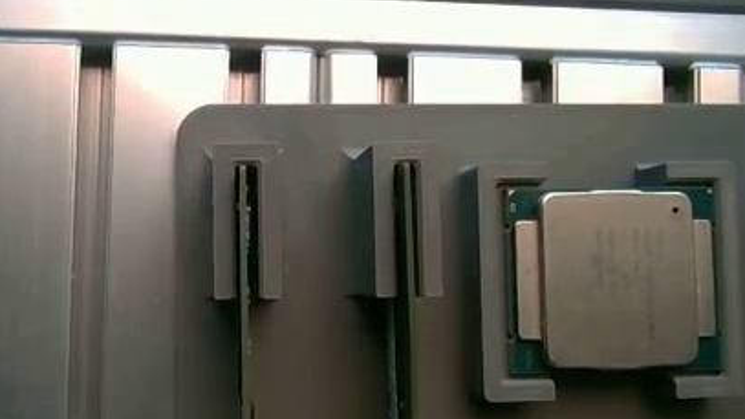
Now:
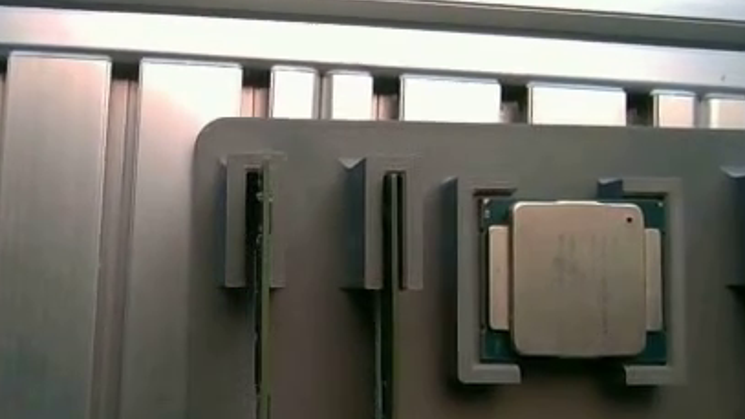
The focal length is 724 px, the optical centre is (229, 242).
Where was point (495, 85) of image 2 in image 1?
[514, 61]
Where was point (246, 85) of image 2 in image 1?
[234, 68]
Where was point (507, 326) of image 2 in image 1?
[540, 335]
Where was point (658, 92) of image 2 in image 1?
[698, 65]
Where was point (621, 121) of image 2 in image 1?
[658, 99]
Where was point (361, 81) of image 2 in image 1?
[364, 60]
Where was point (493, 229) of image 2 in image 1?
[520, 225]
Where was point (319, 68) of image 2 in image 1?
[316, 47]
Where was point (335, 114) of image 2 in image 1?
[336, 98]
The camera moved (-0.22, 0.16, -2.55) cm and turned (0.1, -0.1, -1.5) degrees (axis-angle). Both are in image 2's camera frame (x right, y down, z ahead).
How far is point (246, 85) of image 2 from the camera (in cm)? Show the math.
In image 1: (234, 68)
Lens distortion: small
Corrected for the turn = (234, 68) rotated by (-0.1, 0.1, 1.5) degrees = (240, 70)
Parallax in y = 70 − 85 = -15 px
Pixels from centre = 70 − 242 = -172 px
Depth = (focal length × move down − pixels from centre × move ahead) / parallax = (724 × 0.16 − (-172) × (-2.55)) / (-15) = (115.84 − 438.6) / (-15) = -322.76 / (-15) = 21.5 cm
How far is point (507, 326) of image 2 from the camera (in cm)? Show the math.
In image 1: (540, 335)
Lens distortion: small
Corrected for the turn = (540, 335) rotated by (-0.1, 0.1, 1.5) degrees = (539, 344)
Parallax in x = 539 − 507 = 32 px
Pixels from centre = 539 − 229 = 310 px
Depth = (focal length × move right − pixels from centre × move ahead) / parallax = (724 × (-0.22) − 310 × (-2.55)) / 32 = (-159.28 − (-790.5)) / 32 = 631.22 / 32 = 19.7 cm
